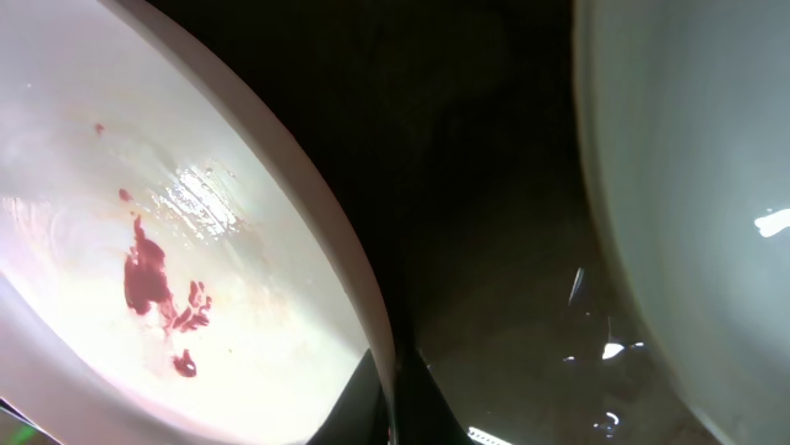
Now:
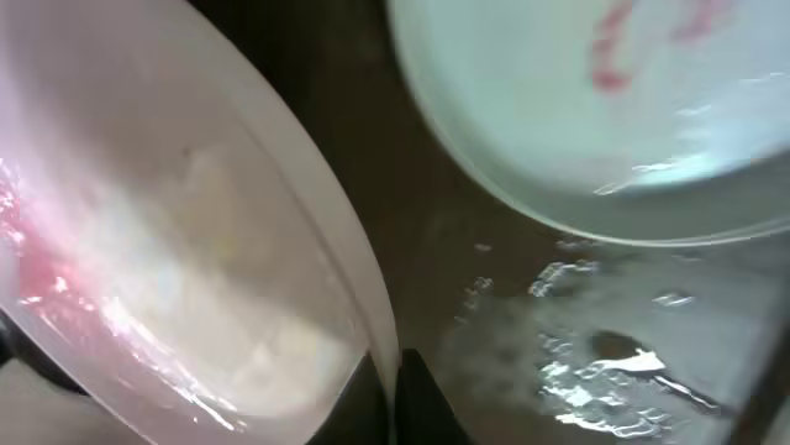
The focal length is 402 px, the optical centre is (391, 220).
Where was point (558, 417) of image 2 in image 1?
out of view
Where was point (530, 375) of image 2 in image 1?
out of view
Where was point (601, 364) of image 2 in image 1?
out of view
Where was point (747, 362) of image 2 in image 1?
out of view
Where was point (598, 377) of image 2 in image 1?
out of view
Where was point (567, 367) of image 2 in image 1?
out of view
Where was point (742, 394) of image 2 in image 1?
out of view
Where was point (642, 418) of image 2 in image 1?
out of view
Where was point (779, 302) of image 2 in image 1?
out of view
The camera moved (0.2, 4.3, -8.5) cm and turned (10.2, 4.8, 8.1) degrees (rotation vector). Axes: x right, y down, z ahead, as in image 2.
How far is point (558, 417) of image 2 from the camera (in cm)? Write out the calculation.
Same point in image 1: out of view, so can't triangulate
Depth ≈ 19.4 cm
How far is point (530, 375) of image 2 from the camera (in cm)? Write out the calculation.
Same point in image 1: out of view, so can't triangulate
Depth ≈ 18.9 cm
